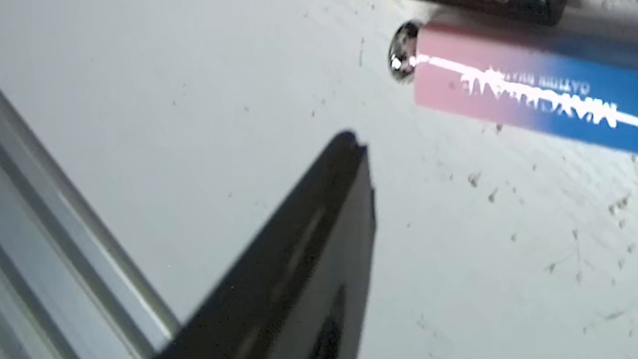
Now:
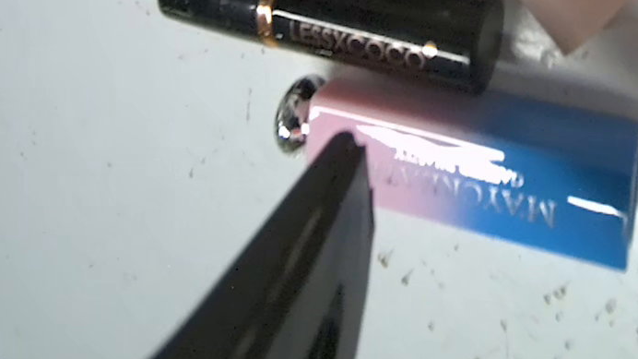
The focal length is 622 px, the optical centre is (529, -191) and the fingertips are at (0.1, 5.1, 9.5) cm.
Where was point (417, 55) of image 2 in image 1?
out of view
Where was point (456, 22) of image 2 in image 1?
out of view
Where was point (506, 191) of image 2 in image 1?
[576, 110]
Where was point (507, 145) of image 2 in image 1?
[577, 64]
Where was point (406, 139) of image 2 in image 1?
[491, 69]
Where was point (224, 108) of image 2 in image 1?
[341, 56]
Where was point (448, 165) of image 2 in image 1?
[526, 90]
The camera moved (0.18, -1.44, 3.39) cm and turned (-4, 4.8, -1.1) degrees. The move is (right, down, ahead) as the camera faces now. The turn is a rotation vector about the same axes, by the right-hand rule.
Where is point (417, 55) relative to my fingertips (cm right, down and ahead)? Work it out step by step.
In image 1: out of view, so can't triangulate
Depth by eye ≈ 12.6 cm
Right of the camera ≈ -2.3 cm
Down from the camera ≈ 4.7 cm
From the fingertips = (right, down, depth) - fingertips = (-2.3, 4.7, 12.6) - (0.1, 5.1, 9.5) = (-2.4, -0.4, 3.1) cm
Between the fingers? no
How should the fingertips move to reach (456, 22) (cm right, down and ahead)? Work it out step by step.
In image 1: out of view, so can't triangulate
Depth by eye ≈ 12.6 cm
Right of the camera ≈ -1.5 cm
Down from the camera ≈ 4.0 cm
From the fingertips = (right, down, depth) - fingertips = (-1.5, 4.0, 12.6) - (0.1, 5.1, 9.5) = (-1.6, -1.1, 3.1) cm
Between the fingers? no
